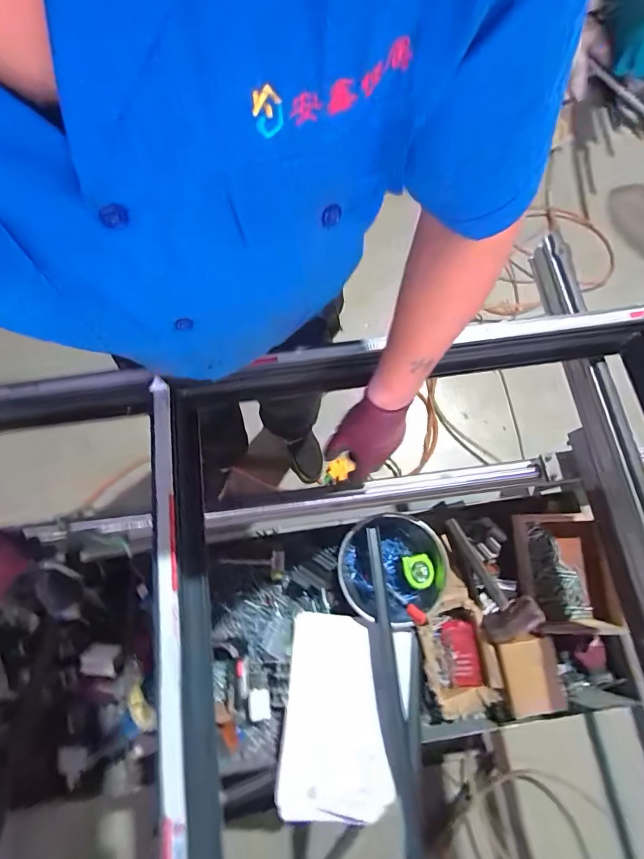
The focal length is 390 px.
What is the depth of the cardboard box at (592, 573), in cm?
79.4
